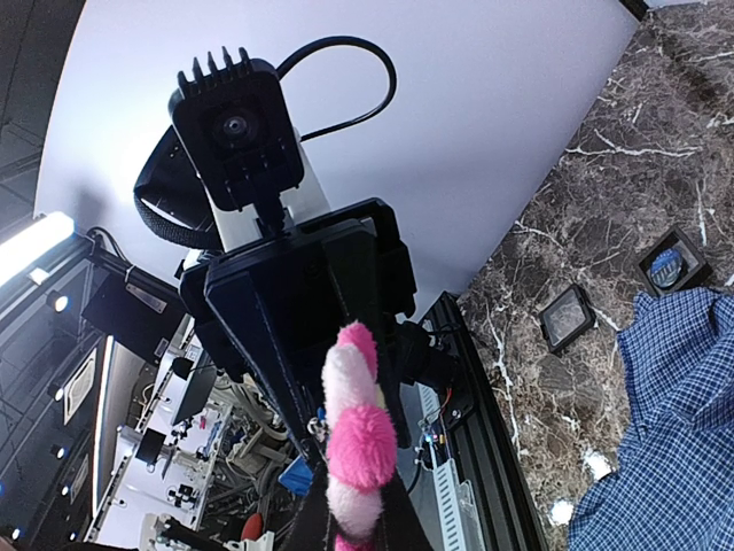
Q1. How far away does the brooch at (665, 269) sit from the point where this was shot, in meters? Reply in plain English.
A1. The brooch at (665, 269) is at a depth of 0.316 m.

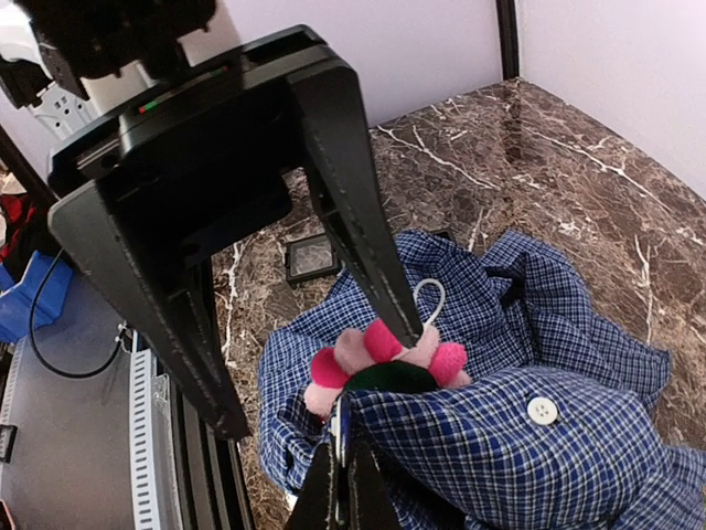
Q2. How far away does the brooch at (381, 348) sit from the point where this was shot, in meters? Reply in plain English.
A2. The brooch at (381, 348) is at a depth of 0.152 m.

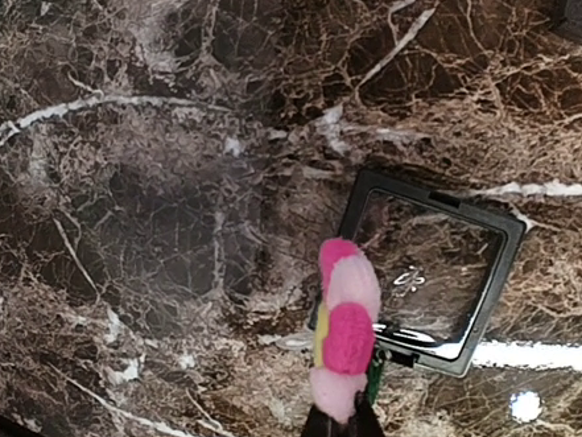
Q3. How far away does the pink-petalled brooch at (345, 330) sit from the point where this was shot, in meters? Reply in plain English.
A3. The pink-petalled brooch at (345, 330) is at a depth of 0.093 m.

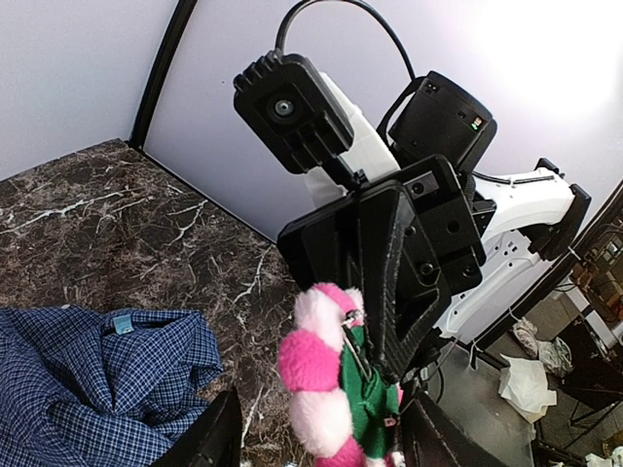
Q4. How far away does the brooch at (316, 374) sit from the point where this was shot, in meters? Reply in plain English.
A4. The brooch at (316, 374) is at a depth of 0.071 m.

